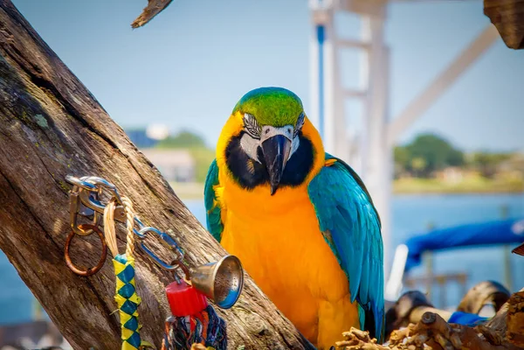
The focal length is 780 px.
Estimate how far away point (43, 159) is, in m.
0.81
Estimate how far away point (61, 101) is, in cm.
84.6
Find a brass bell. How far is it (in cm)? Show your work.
Pixel: (220, 281)
Edge pixels: (190, 275), (243, 284)
Apparent span = √((243 - 190)² + (284 - 275)²) = 54 px
True span ≈ 5.0 cm
Distance from the camera = focal length × true span / apparent span = 780 × 5.0 / 54 = 72.2 cm
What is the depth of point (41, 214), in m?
0.81
